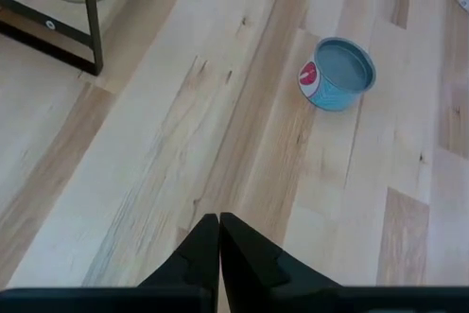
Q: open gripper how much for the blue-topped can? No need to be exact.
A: about 58 millimeters
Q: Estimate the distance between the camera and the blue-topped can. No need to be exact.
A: about 293 millimeters
